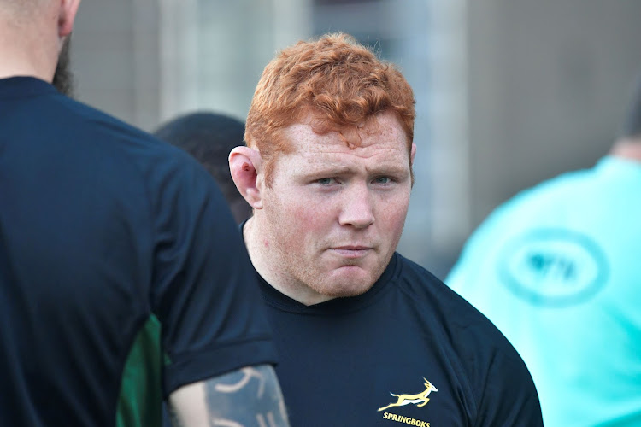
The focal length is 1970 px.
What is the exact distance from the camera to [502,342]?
4984mm

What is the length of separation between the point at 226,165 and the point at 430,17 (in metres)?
11.8

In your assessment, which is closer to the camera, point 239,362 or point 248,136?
point 239,362

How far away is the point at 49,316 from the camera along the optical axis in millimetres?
3398

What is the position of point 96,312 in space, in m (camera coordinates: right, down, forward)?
(-0.39, 0.17, 3.42)

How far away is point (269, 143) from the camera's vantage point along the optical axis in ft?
15.9

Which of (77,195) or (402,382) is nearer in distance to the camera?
(77,195)

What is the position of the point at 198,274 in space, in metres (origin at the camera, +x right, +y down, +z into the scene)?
(-0.22, 0.11, 3.51)

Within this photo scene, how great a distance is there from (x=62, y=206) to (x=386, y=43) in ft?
52.4

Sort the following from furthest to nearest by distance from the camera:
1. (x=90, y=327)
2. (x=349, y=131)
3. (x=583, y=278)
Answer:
(x=583, y=278) > (x=349, y=131) > (x=90, y=327)

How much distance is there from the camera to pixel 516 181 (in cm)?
1916

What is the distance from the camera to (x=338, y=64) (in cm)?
486

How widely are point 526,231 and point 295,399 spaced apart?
3724 mm

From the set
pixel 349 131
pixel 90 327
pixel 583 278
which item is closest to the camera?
pixel 90 327

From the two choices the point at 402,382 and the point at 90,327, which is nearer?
the point at 90,327

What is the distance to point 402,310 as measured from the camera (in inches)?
197

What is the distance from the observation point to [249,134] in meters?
5.08

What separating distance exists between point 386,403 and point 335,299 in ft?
1.25

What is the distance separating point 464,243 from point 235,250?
15403 mm

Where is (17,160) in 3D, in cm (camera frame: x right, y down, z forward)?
(-53, -9, 344)

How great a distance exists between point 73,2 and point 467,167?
50.4ft

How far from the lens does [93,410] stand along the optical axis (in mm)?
3502

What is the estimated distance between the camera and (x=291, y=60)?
195 inches
